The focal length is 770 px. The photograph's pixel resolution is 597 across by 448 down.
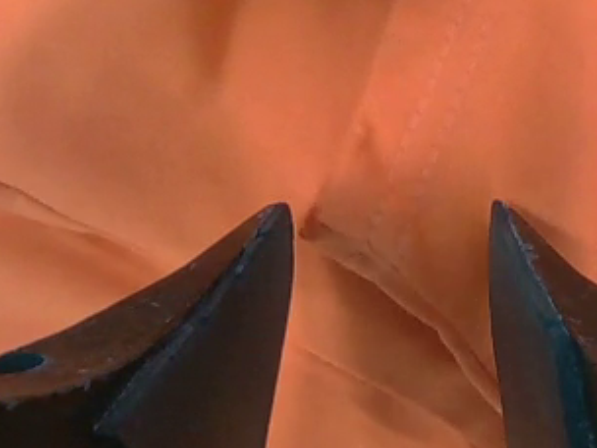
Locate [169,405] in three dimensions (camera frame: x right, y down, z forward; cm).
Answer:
(-1.3, 1.8, 8.4)

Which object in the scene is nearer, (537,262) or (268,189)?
(537,262)

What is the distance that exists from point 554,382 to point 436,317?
0.255 ft

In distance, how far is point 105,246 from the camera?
0.192 m

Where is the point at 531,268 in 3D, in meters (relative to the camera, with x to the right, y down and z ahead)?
(0.032, 0.006, 0.105)

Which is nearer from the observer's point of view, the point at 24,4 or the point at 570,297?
the point at 570,297

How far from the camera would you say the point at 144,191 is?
18.5cm

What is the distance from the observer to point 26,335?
0.207 m

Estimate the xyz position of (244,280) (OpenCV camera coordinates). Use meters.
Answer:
(-0.007, 0.008, 0.113)

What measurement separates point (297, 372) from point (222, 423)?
0.077 m

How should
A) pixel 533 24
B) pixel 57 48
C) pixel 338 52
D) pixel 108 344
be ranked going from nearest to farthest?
1. pixel 108 344
2. pixel 533 24
3. pixel 338 52
4. pixel 57 48

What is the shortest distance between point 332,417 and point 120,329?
0.096 metres

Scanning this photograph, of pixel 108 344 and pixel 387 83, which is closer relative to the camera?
pixel 108 344

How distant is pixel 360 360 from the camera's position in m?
0.172

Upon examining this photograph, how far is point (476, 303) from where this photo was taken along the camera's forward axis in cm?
15.3

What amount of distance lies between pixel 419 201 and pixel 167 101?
6.3 centimetres

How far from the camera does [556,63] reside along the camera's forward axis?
0.459 ft

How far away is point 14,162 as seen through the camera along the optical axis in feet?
0.641

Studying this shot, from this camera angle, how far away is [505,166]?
0.146 meters

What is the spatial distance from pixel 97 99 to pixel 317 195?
0.191 feet

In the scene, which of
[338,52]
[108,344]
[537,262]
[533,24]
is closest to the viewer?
[108,344]

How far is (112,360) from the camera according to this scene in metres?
0.082
